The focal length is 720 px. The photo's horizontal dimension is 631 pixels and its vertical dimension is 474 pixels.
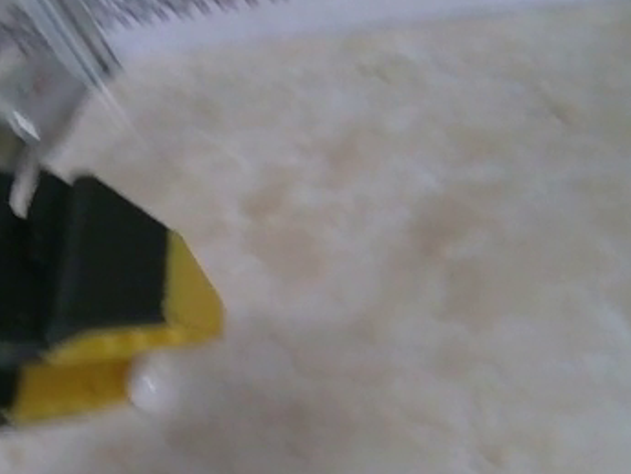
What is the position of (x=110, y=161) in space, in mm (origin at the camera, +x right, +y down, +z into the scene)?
(-178, -64, 624)

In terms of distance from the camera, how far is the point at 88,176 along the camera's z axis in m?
0.230

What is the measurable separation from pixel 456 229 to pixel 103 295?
218 mm

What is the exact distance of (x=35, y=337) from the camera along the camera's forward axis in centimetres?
20.4

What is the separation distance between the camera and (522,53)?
479 millimetres

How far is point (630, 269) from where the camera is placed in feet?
1.045

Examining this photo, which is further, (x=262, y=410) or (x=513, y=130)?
(x=513, y=130)

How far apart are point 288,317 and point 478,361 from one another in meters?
0.111

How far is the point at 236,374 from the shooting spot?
367mm

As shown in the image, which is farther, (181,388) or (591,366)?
(181,388)

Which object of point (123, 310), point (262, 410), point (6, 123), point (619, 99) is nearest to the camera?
point (123, 310)

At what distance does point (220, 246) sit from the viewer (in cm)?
45.9

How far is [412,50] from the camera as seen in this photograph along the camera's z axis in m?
0.545

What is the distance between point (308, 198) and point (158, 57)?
0.377 m

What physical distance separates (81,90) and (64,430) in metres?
0.524

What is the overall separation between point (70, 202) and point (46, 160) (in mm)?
503

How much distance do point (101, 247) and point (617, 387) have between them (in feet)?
0.653

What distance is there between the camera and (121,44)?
2.598 feet

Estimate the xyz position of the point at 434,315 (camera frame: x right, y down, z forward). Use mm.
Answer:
(56, 38, 344)

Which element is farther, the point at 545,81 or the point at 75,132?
the point at 75,132

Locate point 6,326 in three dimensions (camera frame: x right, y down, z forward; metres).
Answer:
(-0.089, 0.026, 0.200)

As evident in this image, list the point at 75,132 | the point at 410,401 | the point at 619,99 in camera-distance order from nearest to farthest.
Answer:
the point at 410,401 < the point at 619,99 < the point at 75,132

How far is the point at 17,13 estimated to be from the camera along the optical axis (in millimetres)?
755
